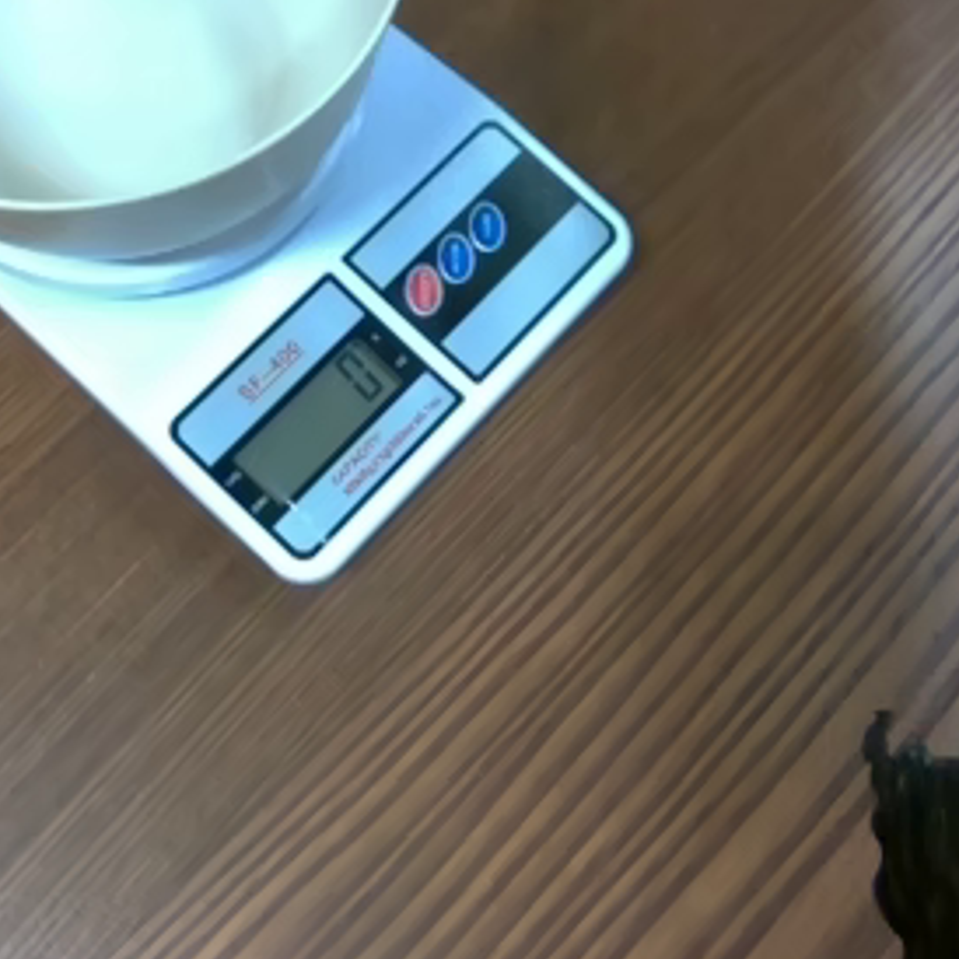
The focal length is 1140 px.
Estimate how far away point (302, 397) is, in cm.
32.7
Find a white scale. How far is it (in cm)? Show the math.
Location: (299, 351)
Endpoints: (108, 412), (442, 68)
Size in the image = √((442 - 108)² + (412 - 68)²) = 479 px
True size ≈ 15.0 cm
Distance from the camera = focal length × true size / size in the image = 1140 × 15.0 / 479 = 35.7 cm
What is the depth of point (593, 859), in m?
0.308
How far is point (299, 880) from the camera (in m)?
0.306
